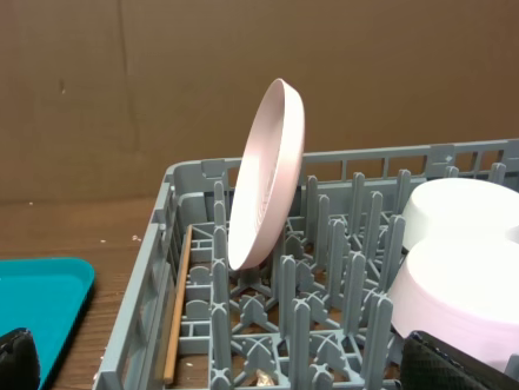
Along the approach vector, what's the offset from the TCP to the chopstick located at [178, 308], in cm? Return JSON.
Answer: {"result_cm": 21.1}
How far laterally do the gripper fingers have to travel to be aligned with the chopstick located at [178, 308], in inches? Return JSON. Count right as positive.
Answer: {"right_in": -1.5}
